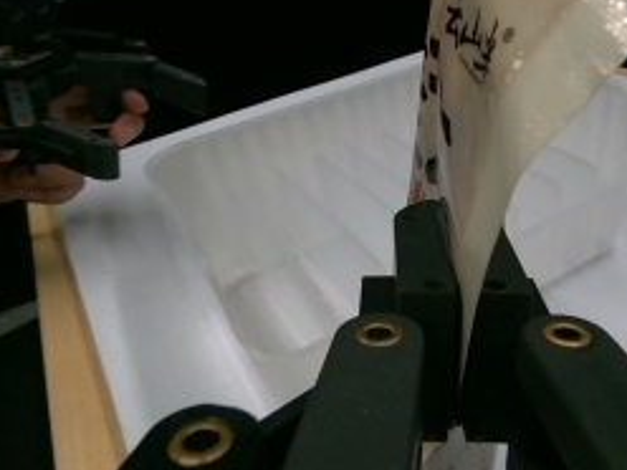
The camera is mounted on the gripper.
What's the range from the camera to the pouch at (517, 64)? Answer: 6.4cm.
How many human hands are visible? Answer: One human hand is visible.
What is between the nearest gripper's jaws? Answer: a whitish packet with dark writing
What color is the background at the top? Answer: black
